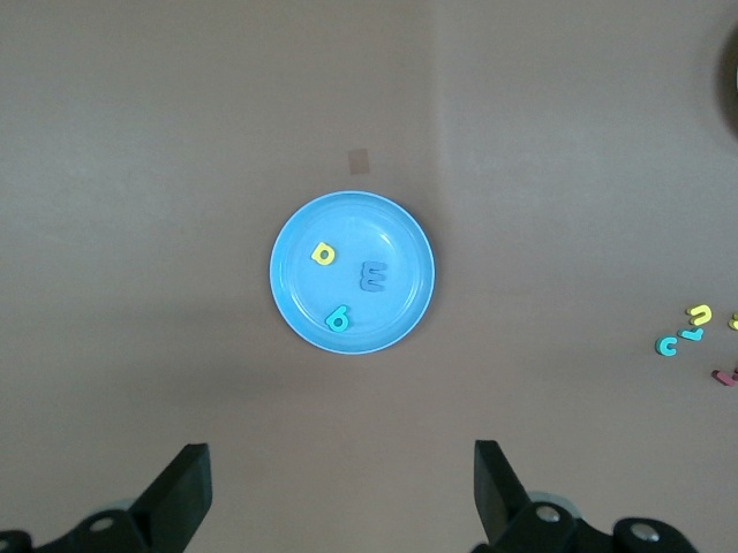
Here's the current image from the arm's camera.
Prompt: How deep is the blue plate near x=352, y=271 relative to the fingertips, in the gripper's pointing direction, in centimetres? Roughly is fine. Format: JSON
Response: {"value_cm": 40}

